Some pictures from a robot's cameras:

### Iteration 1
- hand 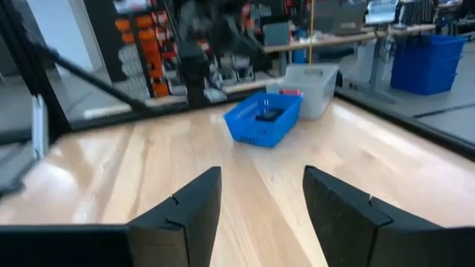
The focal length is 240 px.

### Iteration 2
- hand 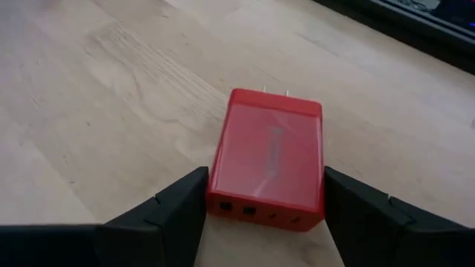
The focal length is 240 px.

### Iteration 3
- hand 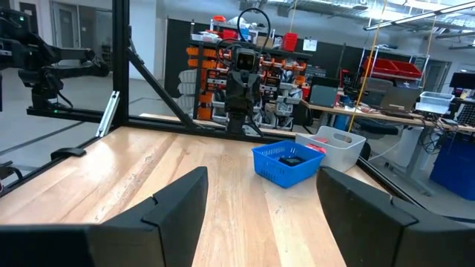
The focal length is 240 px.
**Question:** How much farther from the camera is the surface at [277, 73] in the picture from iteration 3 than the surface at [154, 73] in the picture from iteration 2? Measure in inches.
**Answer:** 85.0 inches

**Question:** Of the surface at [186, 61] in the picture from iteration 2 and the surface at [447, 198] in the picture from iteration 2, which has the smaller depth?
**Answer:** the surface at [447, 198] in the picture from iteration 2

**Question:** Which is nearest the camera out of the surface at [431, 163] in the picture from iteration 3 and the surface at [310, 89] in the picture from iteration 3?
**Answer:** the surface at [310, 89] in the picture from iteration 3

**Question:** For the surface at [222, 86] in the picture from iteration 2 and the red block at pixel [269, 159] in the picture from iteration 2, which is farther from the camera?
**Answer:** the surface at [222, 86] in the picture from iteration 2

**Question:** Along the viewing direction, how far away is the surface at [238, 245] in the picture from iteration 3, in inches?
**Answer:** 13.1 inches

